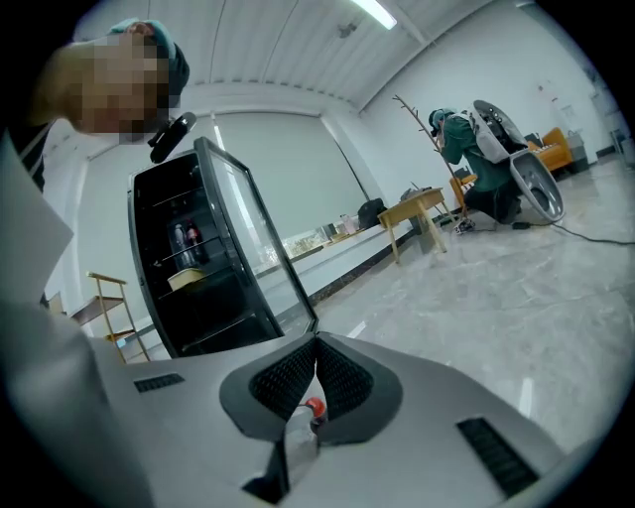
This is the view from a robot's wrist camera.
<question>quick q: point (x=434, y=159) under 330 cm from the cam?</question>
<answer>yes</answer>
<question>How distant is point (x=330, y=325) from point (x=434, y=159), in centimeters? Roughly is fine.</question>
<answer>295 cm</answer>
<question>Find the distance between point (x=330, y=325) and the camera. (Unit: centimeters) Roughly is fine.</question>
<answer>74 cm</answer>
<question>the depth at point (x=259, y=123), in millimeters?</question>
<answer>1500 mm</answer>
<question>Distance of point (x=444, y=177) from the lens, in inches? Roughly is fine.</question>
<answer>72 in</answer>
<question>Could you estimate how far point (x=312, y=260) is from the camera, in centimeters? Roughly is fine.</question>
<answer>122 cm</answer>
